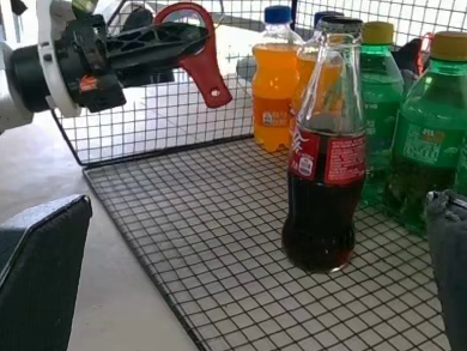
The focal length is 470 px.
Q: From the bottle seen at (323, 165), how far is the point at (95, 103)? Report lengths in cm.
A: 17.3 cm
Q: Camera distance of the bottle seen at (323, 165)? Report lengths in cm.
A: 32.1 cm
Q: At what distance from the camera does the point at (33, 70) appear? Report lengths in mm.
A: 323 mm
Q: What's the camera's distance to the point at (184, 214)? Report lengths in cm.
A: 43.4 cm
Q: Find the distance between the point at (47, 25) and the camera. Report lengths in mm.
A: 319 mm
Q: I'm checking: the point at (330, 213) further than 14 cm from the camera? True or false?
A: true
